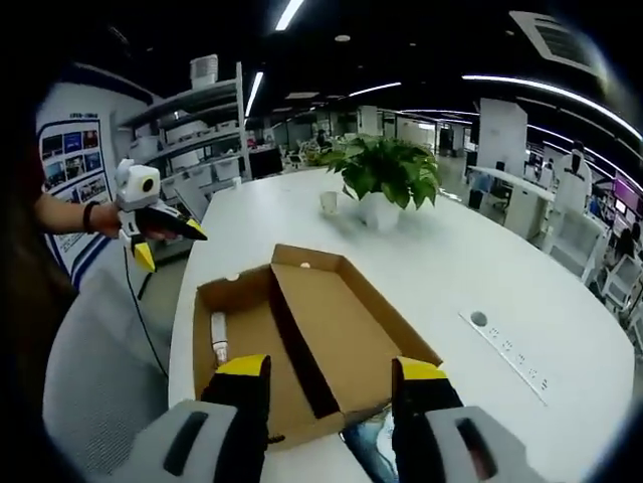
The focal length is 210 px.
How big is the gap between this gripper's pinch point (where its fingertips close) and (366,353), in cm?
15.9

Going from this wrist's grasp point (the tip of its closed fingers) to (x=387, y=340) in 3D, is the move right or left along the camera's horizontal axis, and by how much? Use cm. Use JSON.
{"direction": "right", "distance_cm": 7.8}

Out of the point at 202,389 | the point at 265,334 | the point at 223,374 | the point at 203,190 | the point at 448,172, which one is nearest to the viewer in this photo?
the point at 223,374

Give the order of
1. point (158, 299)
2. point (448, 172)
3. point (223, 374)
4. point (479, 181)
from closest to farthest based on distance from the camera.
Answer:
point (223, 374)
point (158, 299)
point (479, 181)
point (448, 172)

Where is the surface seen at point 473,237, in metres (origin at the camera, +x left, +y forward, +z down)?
(-0.499, 0.620, -0.075)

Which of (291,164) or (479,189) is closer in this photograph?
(479,189)

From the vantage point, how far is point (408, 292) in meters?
0.429

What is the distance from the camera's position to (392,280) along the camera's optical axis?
0.466 m

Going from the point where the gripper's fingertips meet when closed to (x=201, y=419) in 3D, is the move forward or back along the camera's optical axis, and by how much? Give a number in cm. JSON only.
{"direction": "back", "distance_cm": 8.1}

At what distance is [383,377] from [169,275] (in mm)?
2310

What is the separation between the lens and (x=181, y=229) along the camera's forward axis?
11.42 inches

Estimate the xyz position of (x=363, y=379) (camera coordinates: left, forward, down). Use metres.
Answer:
(-0.037, 0.215, 0.139)

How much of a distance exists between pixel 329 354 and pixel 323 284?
17.5 centimetres

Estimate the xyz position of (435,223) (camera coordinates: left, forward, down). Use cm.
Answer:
(-38.6, 71.1, -13.1)

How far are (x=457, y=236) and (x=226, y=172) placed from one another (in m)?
2.180

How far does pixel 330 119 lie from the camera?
5202mm

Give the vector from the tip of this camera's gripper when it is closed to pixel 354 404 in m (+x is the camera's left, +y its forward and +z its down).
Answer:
(-0.012, 0.050, 0.090)

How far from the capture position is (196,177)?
1790 millimetres

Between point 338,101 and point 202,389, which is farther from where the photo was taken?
point 338,101

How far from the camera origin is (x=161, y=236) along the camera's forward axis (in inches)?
11.32

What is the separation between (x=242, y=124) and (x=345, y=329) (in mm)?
2200

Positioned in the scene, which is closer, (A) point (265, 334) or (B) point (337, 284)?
(A) point (265, 334)

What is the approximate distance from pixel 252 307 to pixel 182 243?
2.312m

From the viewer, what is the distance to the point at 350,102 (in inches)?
192.25

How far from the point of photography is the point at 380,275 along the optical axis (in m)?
0.483

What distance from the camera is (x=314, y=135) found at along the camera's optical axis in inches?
213.73

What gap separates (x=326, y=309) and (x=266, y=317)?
133 millimetres
